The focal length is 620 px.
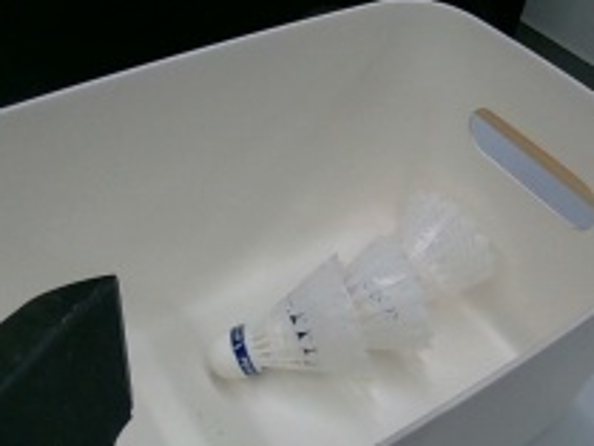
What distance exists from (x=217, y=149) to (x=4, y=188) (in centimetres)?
9.2

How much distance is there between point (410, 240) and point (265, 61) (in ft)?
0.382

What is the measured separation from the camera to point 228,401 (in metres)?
0.305

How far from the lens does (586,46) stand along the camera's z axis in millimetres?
1449

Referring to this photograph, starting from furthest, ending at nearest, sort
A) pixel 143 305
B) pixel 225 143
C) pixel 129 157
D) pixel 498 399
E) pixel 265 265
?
1. pixel 265 265
2. pixel 143 305
3. pixel 225 143
4. pixel 129 157
5. pixel 498 399

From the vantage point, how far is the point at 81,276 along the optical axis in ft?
0.967

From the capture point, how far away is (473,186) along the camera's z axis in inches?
12.67

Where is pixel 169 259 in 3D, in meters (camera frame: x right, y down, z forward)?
(-0.064, 0.019, 0.320)

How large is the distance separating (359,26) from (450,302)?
0.509 feet

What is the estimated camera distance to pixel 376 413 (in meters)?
0.300

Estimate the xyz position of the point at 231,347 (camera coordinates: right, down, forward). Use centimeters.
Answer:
(-3.2, 6.2, 30.5)

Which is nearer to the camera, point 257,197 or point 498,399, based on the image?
point 498,399

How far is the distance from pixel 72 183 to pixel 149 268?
0.216ft

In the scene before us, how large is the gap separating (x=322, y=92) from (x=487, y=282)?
13.3cm

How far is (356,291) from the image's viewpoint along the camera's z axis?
0.976 feet

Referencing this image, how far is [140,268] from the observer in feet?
1.026

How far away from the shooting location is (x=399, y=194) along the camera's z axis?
36.2cm

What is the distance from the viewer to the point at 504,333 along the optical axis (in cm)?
32.5

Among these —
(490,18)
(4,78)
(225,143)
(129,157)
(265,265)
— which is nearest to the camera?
(129,157)

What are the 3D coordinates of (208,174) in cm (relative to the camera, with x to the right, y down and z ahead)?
(-4.2, -2.3, 30.4)

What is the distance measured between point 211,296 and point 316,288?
7.2 centimetres

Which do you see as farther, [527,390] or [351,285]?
[351,285]

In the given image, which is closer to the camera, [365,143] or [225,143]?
[225,143]
